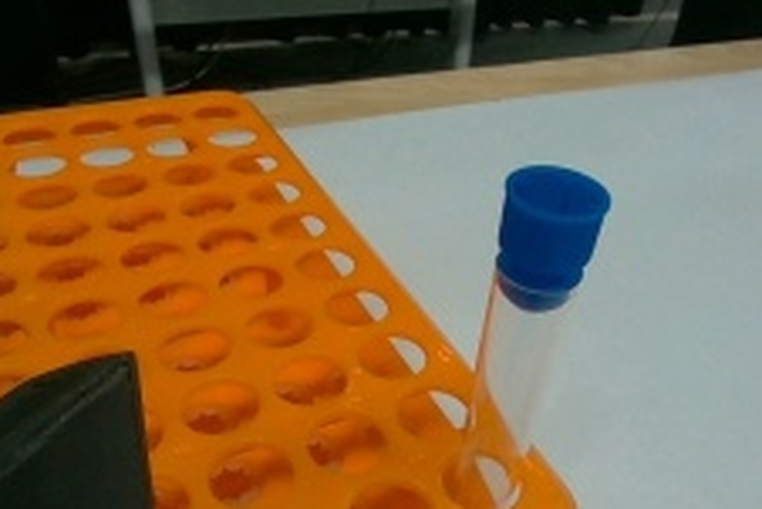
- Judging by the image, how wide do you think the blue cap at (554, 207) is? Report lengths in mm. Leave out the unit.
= 14
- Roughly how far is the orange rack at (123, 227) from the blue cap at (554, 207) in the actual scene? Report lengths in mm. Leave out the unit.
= 170
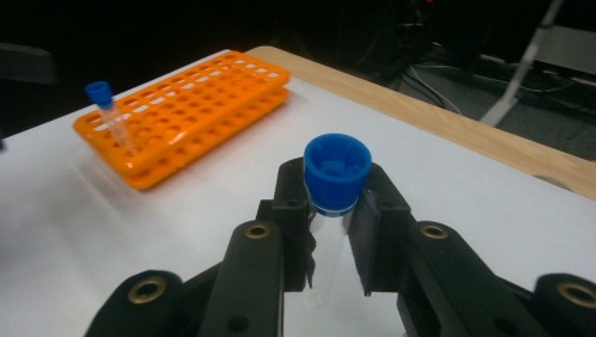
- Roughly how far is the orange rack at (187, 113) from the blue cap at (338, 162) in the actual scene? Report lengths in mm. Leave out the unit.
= 296
